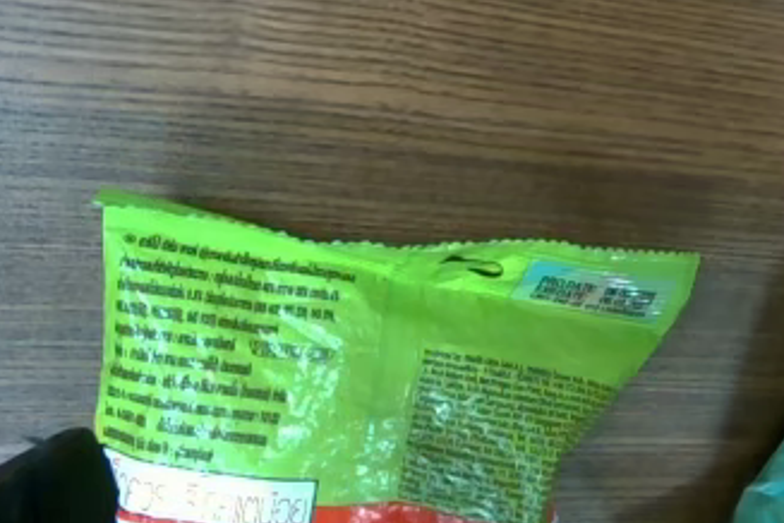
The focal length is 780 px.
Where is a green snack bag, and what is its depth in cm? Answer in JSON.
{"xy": [356, 387], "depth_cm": 17.9}
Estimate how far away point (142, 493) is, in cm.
17.0
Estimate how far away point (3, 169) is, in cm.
18.6
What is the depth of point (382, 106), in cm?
20.8
